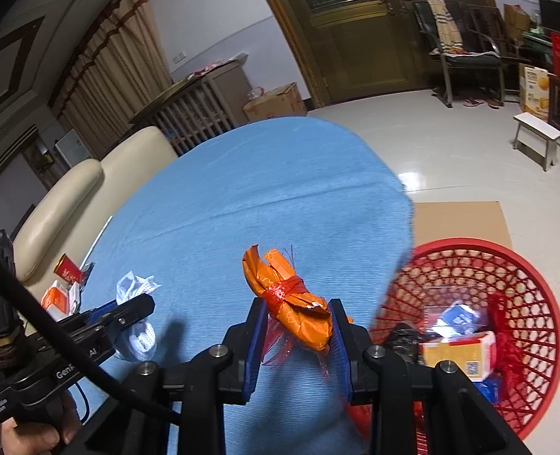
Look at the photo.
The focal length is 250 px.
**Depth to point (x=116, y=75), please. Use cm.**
231.5 cm.

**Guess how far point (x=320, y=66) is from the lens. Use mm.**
2084 mm.

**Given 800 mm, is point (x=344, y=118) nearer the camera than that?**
No.

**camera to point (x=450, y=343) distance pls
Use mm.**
187 mm.

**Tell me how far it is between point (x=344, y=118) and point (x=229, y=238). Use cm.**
203.0 cm.

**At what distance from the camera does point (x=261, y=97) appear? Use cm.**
217.2 cm.

